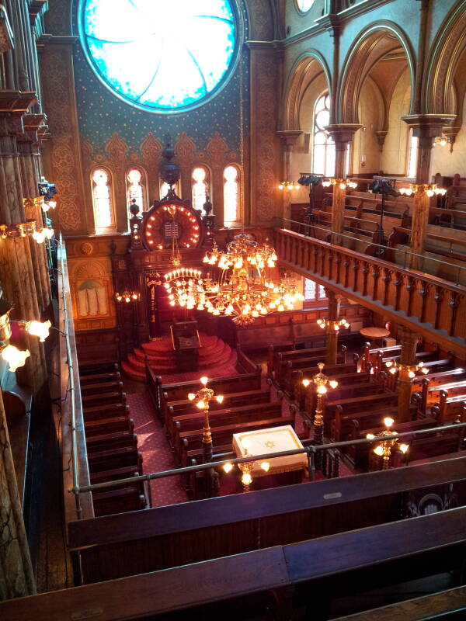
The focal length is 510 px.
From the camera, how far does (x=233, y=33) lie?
65.4 feet

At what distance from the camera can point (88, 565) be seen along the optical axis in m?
4.78

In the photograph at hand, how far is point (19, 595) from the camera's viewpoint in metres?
3.81

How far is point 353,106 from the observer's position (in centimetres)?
1623

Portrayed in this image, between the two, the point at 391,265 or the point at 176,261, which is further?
the point at 176,261

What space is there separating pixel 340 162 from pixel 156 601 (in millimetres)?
15400

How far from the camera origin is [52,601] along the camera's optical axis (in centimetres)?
337

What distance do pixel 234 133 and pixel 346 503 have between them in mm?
17875

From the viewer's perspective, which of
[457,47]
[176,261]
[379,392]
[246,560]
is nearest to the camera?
[246,560]

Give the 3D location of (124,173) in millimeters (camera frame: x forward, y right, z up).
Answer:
(19938, -4201, 5315)

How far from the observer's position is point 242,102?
2039cm

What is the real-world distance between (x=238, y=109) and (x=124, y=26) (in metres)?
5.12

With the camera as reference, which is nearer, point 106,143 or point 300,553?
point 300,553

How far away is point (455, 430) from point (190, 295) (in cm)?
741

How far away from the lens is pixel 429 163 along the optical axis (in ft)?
42.6

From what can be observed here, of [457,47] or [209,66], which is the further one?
[209,66]

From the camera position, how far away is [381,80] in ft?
74.0

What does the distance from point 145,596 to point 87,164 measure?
1827 cm

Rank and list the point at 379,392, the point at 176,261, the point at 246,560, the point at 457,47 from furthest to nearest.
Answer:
the point at 176,261 → the point at 379,392 → the point at 457,47 → the point at 246,560

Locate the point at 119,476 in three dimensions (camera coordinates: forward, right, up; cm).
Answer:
(1105, -245, -357)

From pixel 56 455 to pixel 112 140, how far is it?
1480 cm

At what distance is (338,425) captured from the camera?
526 inches

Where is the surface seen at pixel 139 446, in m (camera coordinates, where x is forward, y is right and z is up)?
(14.32, -2.61, -3.80)
